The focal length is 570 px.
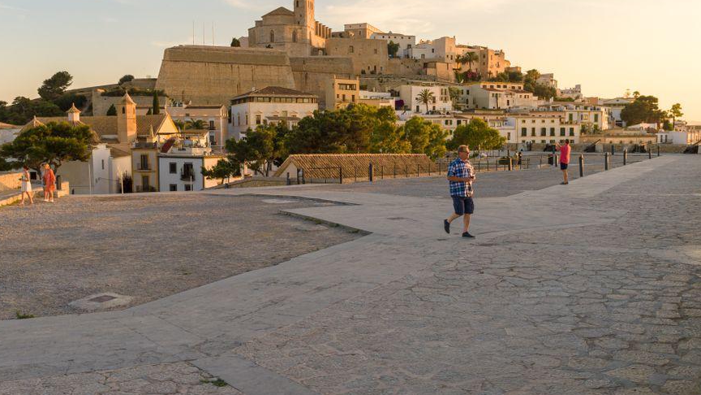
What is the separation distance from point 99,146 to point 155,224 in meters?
44.9

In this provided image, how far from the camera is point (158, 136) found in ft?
209

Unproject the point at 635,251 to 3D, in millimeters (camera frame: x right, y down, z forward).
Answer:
(3656, 689, 7405)

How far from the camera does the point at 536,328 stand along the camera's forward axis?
4.60 meters

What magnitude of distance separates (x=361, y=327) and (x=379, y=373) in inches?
38.0

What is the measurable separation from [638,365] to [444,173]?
1215 inches

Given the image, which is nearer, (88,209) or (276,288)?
(276,288)

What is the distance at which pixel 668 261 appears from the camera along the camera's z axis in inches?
269

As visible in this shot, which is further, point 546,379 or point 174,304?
point 174,304

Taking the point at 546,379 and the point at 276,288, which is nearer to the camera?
the point at 546,379

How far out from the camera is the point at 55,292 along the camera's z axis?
6.33 m

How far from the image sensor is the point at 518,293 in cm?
563

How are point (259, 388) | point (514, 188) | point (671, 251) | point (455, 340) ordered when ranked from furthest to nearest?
point (514, 188), point (671, 251), point (455, 340), point (259, 388)

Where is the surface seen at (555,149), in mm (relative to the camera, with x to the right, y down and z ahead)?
(23201, -5408, 64941)

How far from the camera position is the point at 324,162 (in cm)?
2745

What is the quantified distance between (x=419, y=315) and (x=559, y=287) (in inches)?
65.8

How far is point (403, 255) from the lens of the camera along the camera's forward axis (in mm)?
7709

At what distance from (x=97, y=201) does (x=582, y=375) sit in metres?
15.9

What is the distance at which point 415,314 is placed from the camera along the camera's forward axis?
16.7 ft

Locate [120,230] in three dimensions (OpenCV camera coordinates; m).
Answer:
(-4.39, 0.62, 10.73)

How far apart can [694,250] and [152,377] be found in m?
6.77

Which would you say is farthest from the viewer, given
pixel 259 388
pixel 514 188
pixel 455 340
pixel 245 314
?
pixel 514 188

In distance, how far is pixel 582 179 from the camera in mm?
21141
